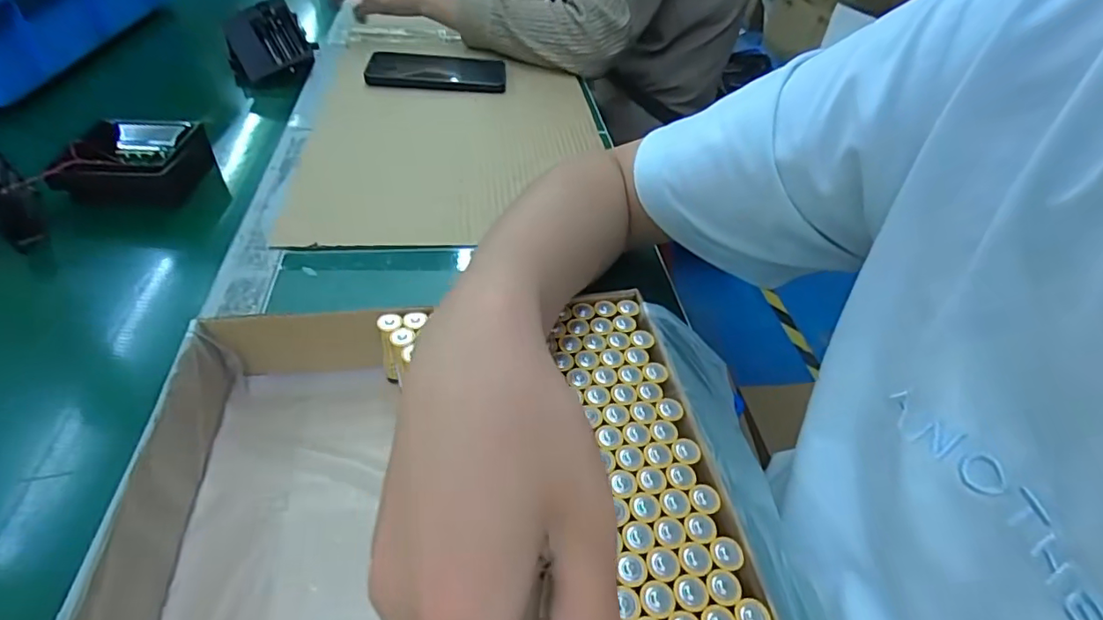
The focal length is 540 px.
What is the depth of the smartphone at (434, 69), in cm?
66.0
